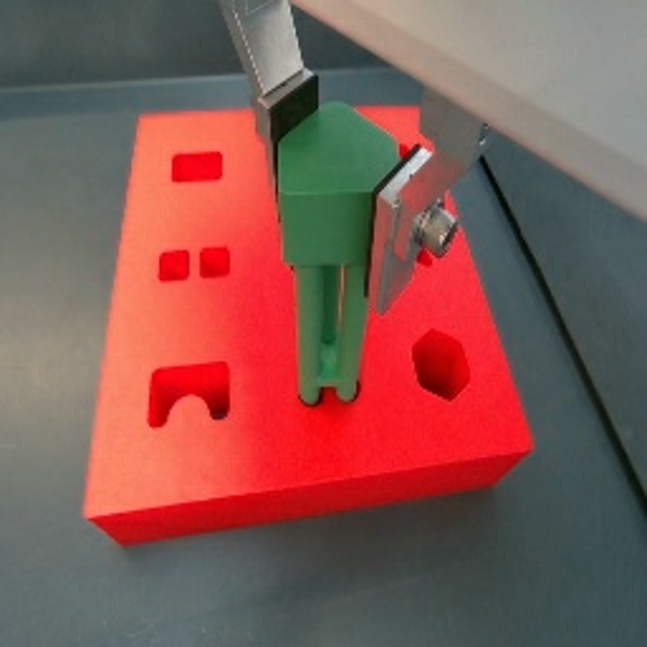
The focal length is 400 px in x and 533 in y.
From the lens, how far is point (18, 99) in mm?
378

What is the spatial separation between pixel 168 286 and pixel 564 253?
0.988 ft

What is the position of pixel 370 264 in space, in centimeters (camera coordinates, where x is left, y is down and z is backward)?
(-1.9, -1.5, -13.8)

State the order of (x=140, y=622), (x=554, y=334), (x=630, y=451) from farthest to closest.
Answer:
(x=554, y=334) → (x=630, y=451) → (x=140, y=622)

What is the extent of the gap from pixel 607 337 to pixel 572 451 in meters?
0.069

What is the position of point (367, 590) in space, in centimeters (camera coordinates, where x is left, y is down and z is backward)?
(-2.9, 11.5, -22.4)

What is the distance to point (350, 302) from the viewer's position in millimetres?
169

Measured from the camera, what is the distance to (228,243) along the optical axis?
0.257 meters

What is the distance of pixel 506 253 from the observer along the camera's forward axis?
346 mm

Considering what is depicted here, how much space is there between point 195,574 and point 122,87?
36.3 centimetres

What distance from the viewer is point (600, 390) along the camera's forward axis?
28.5cm

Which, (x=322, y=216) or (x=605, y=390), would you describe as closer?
(x=322, y=216)

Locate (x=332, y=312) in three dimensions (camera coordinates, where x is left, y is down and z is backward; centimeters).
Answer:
(-0.8, -0.4, -20.3)

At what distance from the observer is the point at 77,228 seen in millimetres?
318

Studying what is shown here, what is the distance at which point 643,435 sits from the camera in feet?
0.856

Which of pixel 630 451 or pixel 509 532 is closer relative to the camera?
pixel 509 532

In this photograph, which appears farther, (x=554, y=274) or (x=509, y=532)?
(x=554, y=274)

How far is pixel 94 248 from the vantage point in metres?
0.311

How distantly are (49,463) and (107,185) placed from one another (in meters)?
0.185

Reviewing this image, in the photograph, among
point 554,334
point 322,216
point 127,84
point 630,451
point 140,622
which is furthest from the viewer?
point 127,84

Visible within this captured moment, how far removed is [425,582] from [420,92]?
377 millimetres

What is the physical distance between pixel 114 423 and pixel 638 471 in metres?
0.326

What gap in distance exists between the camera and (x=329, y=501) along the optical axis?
221 millimetres
